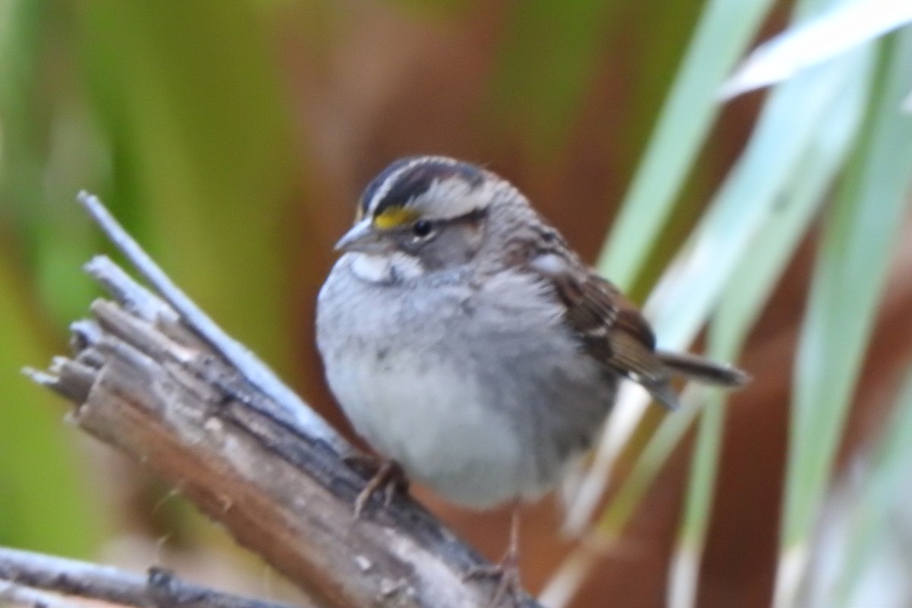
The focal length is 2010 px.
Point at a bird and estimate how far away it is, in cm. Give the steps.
Position in the image: (479, 338)
Endpoints: (356, 222), (593, 440)
Apparent size = √((593 − 356)² + (440 − 222)²) = 322 px
Physical size ≈ 6.8 cm
Depth = focal length × physical size / apparent size = 2010 × 6.8 / 322 = 42.4 cm
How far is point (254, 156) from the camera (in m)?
0.53
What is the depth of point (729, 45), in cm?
38.6
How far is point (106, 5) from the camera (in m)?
0.52
